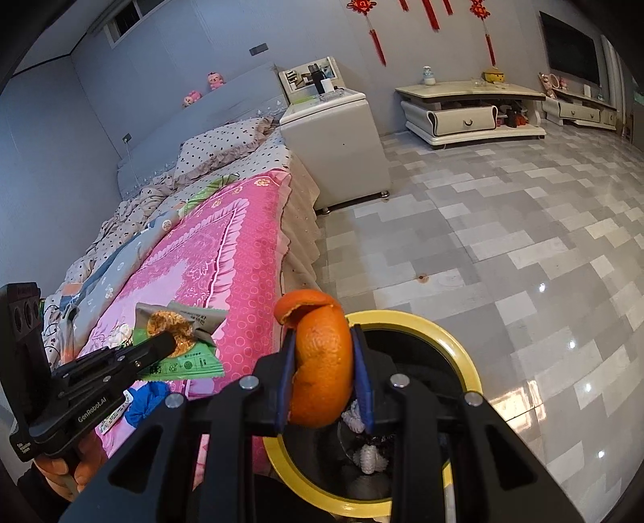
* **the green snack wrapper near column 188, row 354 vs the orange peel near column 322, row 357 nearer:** the orange peel
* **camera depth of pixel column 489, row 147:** 54 inches
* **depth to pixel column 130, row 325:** 19 inches
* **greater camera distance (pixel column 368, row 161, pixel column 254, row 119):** pixel column 254, row 119
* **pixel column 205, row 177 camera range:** 59 inches
